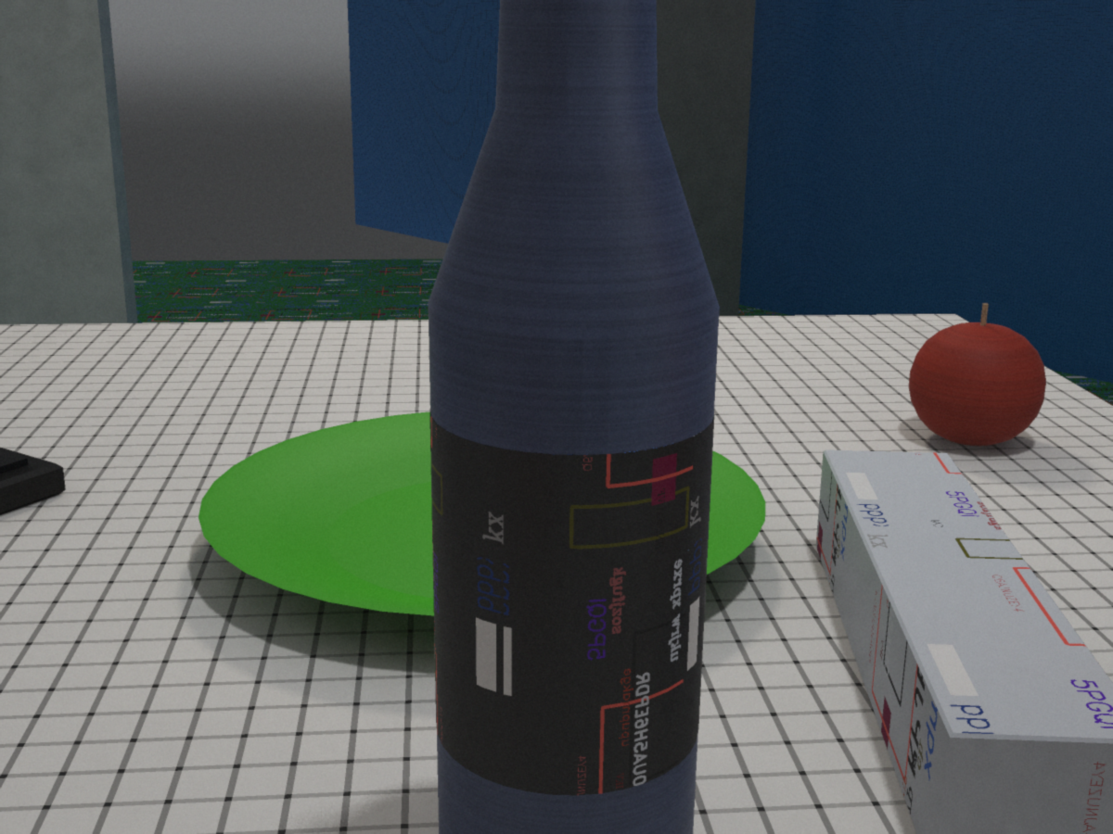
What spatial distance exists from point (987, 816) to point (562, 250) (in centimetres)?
16.9

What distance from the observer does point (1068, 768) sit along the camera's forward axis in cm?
29.2

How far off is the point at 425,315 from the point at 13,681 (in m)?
3.58

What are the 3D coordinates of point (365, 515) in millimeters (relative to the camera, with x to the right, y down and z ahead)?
(-75, 39, 508)

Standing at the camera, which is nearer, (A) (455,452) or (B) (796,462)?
(A) (455,452)

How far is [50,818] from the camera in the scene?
1.062 feet

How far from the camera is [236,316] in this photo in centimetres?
389.9

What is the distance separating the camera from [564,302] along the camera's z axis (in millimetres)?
238

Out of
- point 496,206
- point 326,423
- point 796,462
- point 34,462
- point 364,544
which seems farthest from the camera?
point 326,423

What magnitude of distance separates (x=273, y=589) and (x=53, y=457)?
0.19 meters

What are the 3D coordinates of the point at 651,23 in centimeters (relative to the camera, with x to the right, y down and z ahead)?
(1.8, -7.5, 24.3)

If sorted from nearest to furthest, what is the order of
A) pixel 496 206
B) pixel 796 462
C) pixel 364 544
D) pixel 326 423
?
pixel 496 206, pixel 364 544, pixel 796 462, pixel 326 423

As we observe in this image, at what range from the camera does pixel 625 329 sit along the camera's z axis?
0.24 meters

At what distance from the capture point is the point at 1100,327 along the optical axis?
3.29m

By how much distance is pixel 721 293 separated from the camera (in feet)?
12.52

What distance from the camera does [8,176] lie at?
9.549ft

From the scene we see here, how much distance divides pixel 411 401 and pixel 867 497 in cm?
29.9

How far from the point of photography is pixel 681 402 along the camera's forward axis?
0.25 metres

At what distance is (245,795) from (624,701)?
125 millimetres

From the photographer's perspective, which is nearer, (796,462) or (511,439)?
(511,439)

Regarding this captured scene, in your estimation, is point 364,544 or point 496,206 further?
point 364,544

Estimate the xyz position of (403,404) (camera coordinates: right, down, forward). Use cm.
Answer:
(-7.9, -0.6, 66.4)

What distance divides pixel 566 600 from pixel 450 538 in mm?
28
